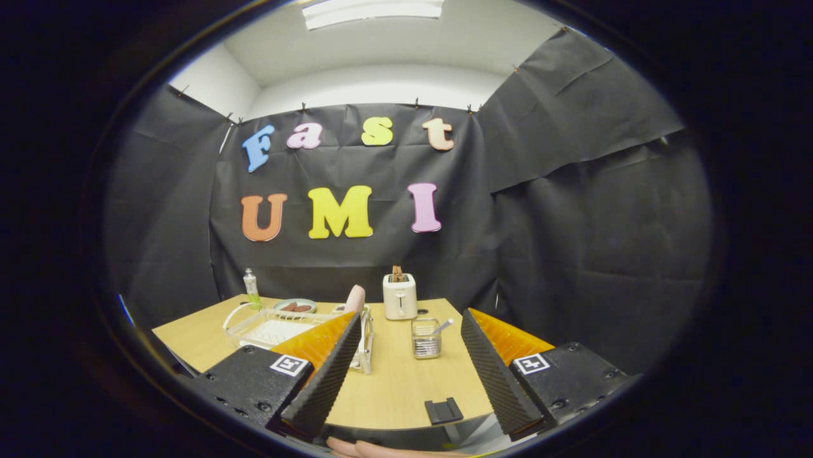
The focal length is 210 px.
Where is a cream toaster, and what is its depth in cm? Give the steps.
Position in the image: (399, 290)
Opposite edges: (383, 297), (416, 295)
Size in pixels = √((416 - 383)² + (297 - 295)²) = 33 px
True size ≈ 11.8 cm
Depth = focal length · true size / size in pixels = 210 · 11.8 / 33 = 75.1 cm
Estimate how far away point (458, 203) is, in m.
1.121
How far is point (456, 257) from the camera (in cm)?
109.4
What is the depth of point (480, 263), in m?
1.089
